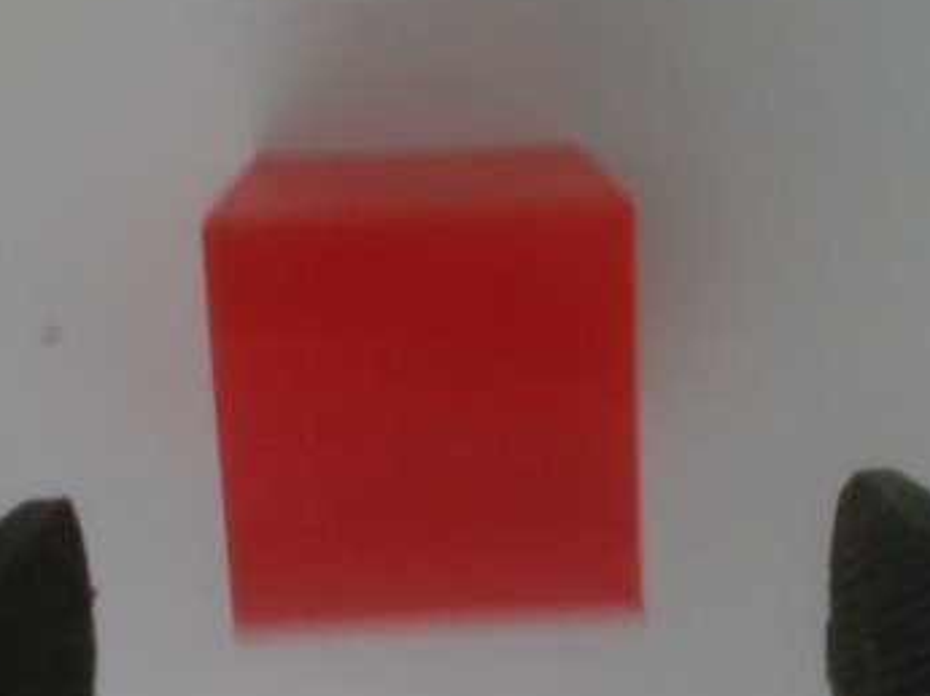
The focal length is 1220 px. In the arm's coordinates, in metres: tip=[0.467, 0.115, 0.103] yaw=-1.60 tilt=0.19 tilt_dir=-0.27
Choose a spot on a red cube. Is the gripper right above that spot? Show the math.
Red cube: pixel (424, 387)
Going straight down, the gripper lands at: (454, 502)
Error right in the image ≈ -0.002 m
Error up in the image ≈ 0.014 m
Image right, in the arm's axes = (cos(yaw), sin(yaw)) = (cos(-1.60), sin(-1.60)) = (-0.029, -1.000)
Image up, in the arm's axes = (-sin(yaw), cos(yaw)) = (1.000, -0.029)
Move = error right * image right + error up * image up = -0.002 * (-0.029, -1.000) + 0.014 * (1.000, -0.029) = (0.014, 0.002) m
Target = tip + move = (0.467, 0.115) + (0.014, 0.002) = (0.481, 0.117) m
Length of the move = sqrt(0.014^2 + 0.002^2) = 0.014 m
Lined up (within 0.02 m)? 0.014 < 0.02, so yes
